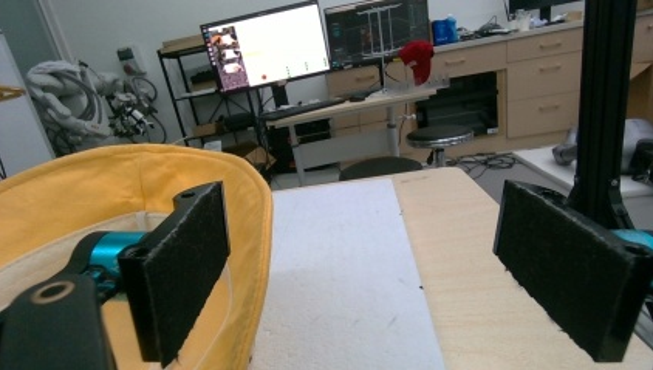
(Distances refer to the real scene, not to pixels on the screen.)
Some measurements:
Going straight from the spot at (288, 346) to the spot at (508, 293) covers 15.9 centimeters.
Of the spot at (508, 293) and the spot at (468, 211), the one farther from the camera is the spot at (468, 211).
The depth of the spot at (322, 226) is 36.0 centimeters.
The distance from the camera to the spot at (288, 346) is 20.6 centimeters.
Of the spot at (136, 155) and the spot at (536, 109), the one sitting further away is the spot at (536, 109).
